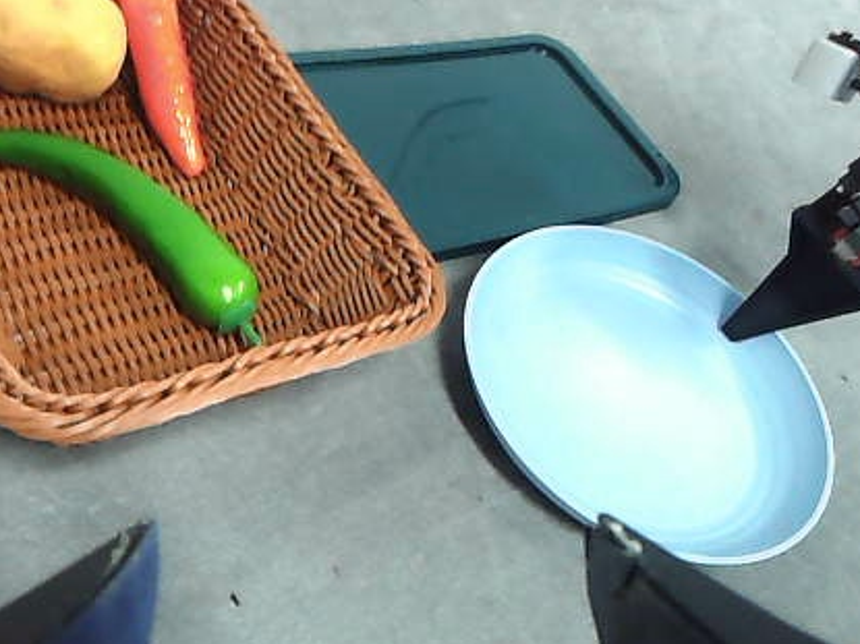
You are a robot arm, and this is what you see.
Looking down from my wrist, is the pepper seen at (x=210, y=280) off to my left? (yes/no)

yes

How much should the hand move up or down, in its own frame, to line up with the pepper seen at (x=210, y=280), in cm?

The gripper's vertical error to the pepper seen at (x=210, y=280), expressed in its own frame, is 3.3 cm down.

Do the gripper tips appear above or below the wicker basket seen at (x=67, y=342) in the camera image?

The gripper tips appear below the wicker basket seen at (x=67, y=342) in the camera image.

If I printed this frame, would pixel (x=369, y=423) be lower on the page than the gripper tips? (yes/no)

No.

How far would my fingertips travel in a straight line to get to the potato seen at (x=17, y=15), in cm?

The gap is 36.4 cm.

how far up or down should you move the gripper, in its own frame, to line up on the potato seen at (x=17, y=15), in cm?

The TCP, moving up or down in the tool frame to center on the potato seen at (x=17, y=15), needs to go 6.8 cm up.

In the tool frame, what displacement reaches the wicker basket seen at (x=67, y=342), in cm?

Move 12.5 cm to the left, 5.5 cm down and 24.4 cm forward.

